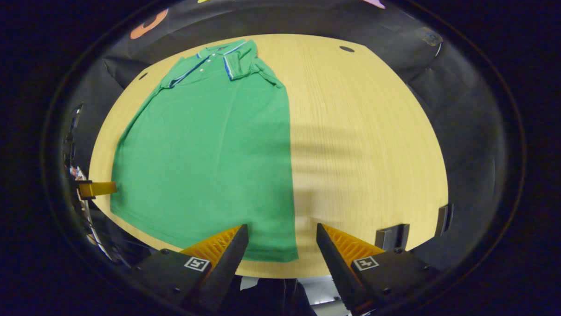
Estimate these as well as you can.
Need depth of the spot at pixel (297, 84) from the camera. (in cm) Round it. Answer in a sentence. The spot at pixel (297, 84) lies at roughly 24 cm from the camera.
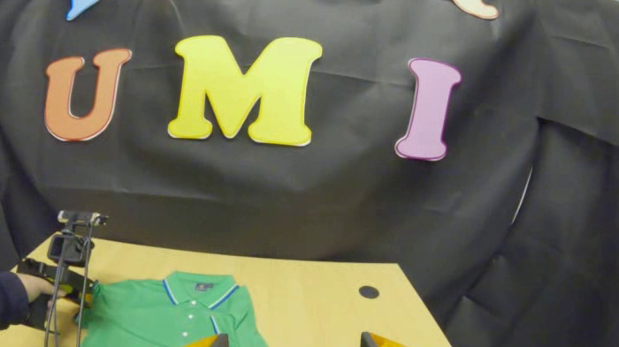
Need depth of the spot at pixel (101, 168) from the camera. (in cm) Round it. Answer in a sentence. The spot at pixel (101, 168) lies at roughly 63 cm from the camera.
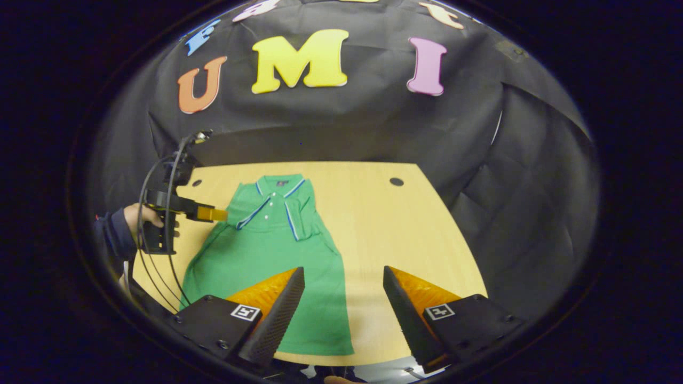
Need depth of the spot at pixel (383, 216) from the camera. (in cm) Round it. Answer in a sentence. The spot at pixel (383, 216) lies at roughly 47 cm from the camera.
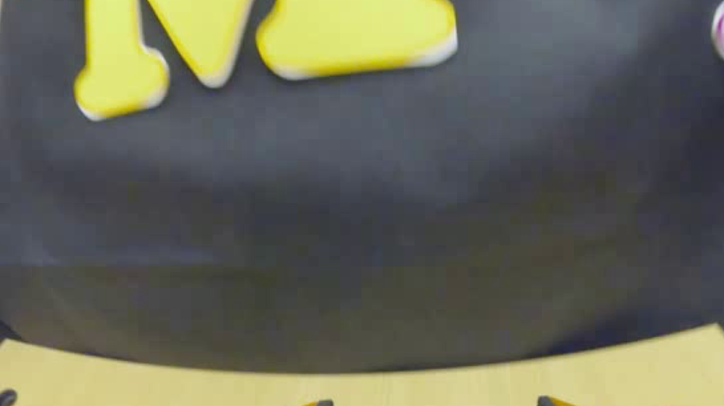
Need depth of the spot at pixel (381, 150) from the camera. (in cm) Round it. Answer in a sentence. The spot at pixel (381, 150) lies at roughly 33 cm from the camera.
